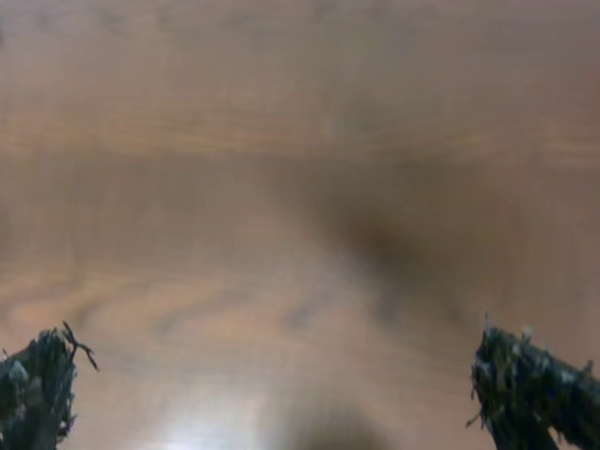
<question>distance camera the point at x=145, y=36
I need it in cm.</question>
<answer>59.9</answer>
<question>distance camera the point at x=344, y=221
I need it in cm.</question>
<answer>48.1</answer>
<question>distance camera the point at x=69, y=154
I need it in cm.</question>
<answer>51.4</answer>
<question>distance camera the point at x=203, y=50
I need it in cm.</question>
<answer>58.9</answer>
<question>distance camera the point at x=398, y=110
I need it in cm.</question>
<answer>54.6</answer>
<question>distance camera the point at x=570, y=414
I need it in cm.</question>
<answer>7.1</answer>
